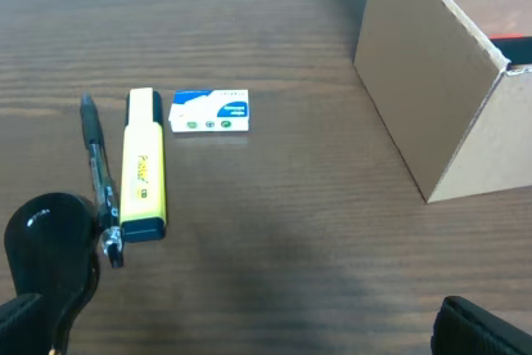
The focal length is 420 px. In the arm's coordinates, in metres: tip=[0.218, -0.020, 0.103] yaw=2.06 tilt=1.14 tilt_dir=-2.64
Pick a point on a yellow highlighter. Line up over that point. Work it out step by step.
Yellow highlighter: at (141, 171)
Where the gripper would land: below the picture
Offset right in the picture ≈ -0.060 m
Offset up in the picture ≈ 0.124 m
Picture right, in the arm's axes = (cos(yaw), sin(yaw)) = (cos(2.06), sin(2.06)) = (-0.470, 0.883)
Picture up, in the arm's axes = (-sin(yaw), cos(yaw)) = (-0.883, -0.470)
Move = offset right × picture right + offset up × picture up = -0.060 × (-0.470, 0.883) + 0.124 × (-0.883, -0.470) = (-0.081, -0.111) m
New position = tip + move = (0.218, -0.020) + (-0.081, -0.111) = (0.137, -0.131) m
Distance to move = √((-0.081)² + (-0.111)²) = 0.137 m
Lined up already (within 0.02 m)? 0.137 ≥ 0.02, so no
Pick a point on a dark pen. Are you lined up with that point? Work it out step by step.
Dark pen: at (90, 124)
Where the gripper would land: below the picture
Offset right in the picture ≈ -0.103 m
Offset up in the picture ≈ 0.170 m
Picture right, in the arm's axes = (cos(yaw), sin(yaw)) = (cos(2.06), sin(2.06)) = (-0.470, 0.883)
Picture up, in the arm's axes = (-sin(yaw), cos(yaw)) = (-0.883, -0.470)
Move = offset right × picture right + offset up × picture up = -0.103 × (-0.470, 0.883) + 0.170 × (-0.883, -0.470) = (-0.102, -0.171) m
New position = tip + move = (0.218, -0.020) + (-0.102, -0.171) = (0.116, -0.191) m
Distance to move = √((-0.102)² + (-0.171)²) = 0.199 m
Lined up (within 0.02 m)? 0.199 ≥ 0.02, so no
